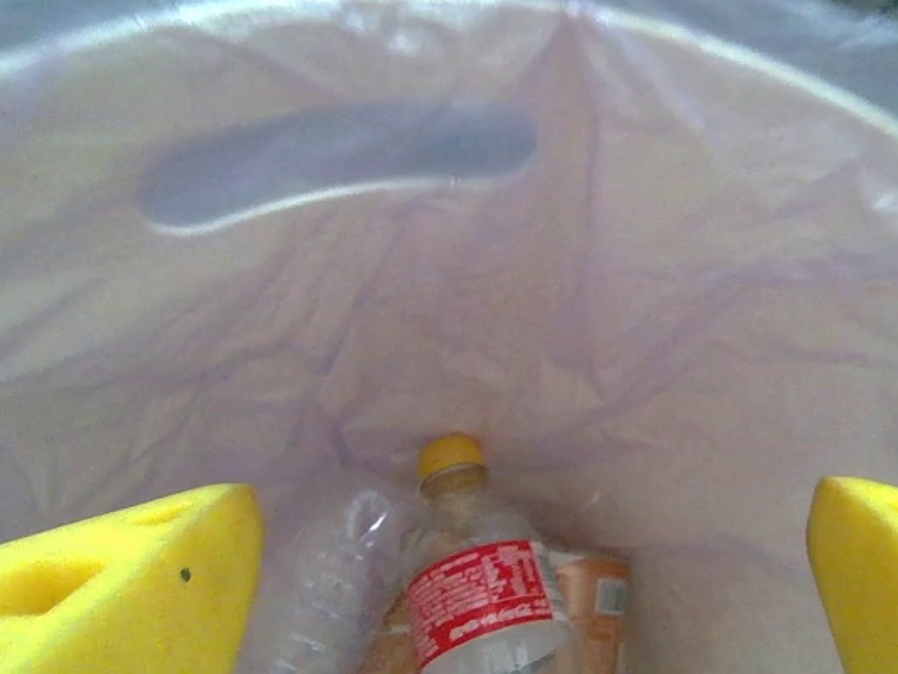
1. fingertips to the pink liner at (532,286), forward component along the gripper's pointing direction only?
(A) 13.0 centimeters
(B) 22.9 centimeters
A
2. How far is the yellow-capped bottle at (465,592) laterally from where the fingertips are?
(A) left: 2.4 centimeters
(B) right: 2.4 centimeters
A
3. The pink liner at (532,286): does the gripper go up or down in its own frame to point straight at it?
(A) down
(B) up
A
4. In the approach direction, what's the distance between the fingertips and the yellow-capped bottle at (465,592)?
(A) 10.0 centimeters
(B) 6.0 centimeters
A
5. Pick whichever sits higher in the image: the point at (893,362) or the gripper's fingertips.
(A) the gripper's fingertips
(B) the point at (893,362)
B
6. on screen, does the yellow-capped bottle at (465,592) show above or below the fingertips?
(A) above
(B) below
B
